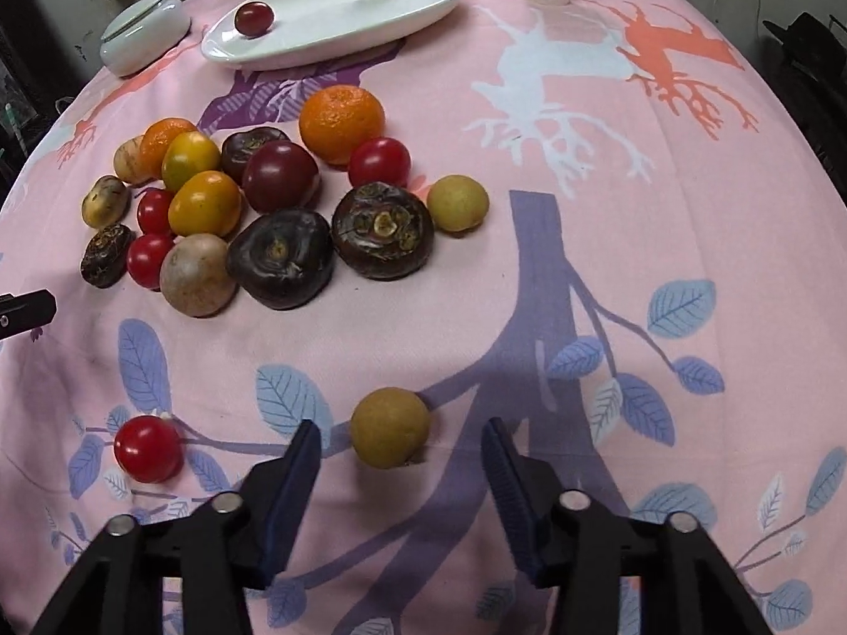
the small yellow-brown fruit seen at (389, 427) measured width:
28 millimeters
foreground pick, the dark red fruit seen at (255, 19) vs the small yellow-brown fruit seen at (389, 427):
the small yellow-brown fruit
